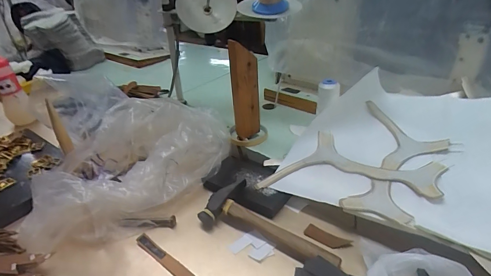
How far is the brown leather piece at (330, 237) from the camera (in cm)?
45.9
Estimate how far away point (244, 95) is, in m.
0.598
